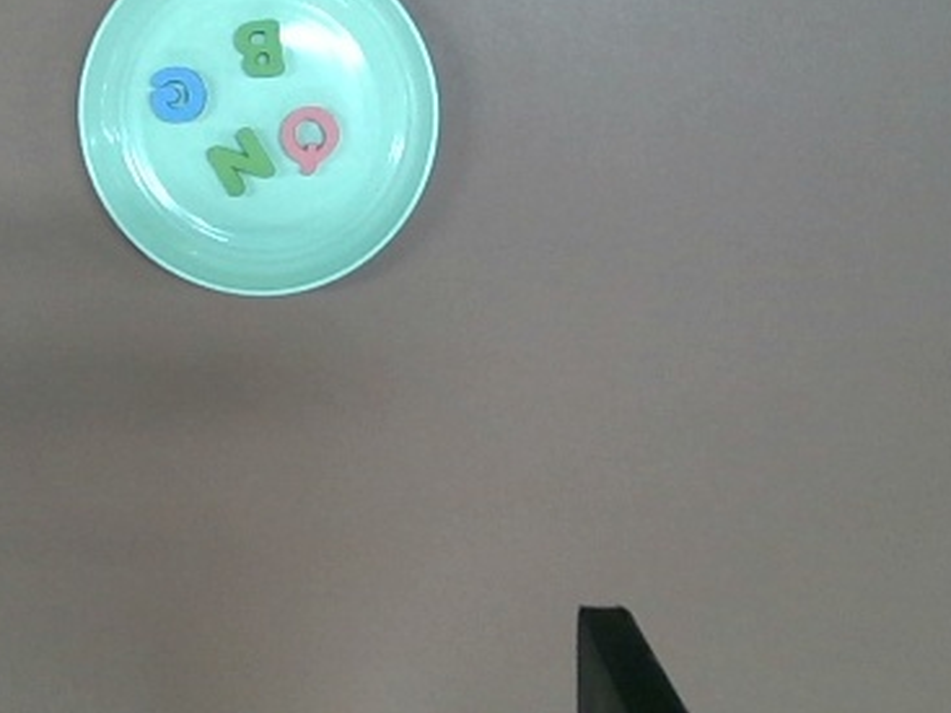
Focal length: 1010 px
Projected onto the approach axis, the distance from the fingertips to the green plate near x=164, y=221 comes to 0.421 m.
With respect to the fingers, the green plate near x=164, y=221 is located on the left.
